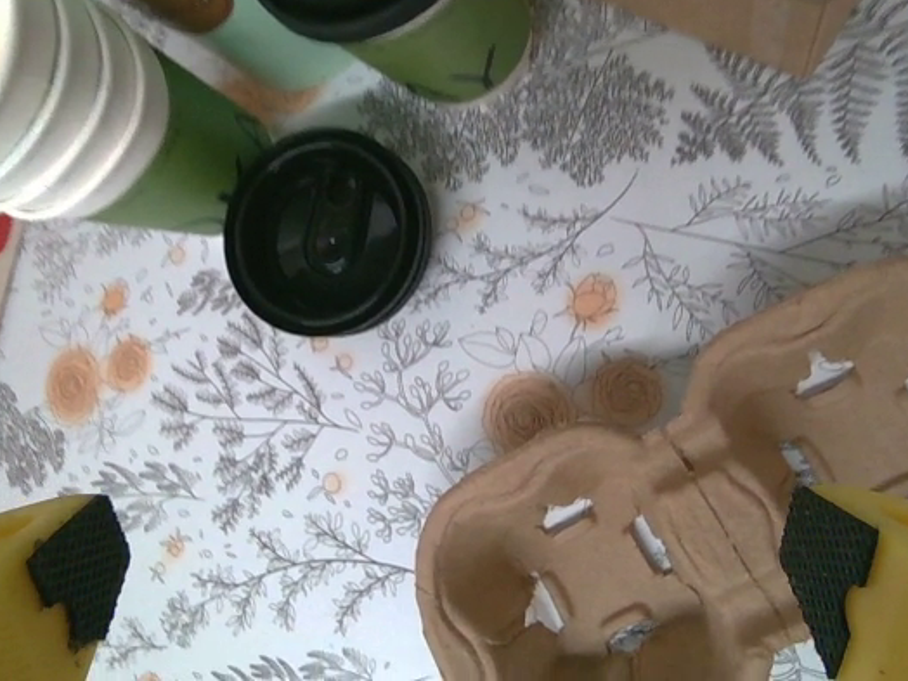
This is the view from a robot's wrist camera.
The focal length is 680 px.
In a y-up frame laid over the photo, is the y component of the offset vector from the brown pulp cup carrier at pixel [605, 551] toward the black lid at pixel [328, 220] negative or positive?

positive

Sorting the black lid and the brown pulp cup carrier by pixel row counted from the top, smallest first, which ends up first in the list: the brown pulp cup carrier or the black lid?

the black lid

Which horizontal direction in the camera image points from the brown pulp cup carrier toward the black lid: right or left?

left

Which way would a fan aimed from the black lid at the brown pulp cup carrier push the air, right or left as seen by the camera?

right

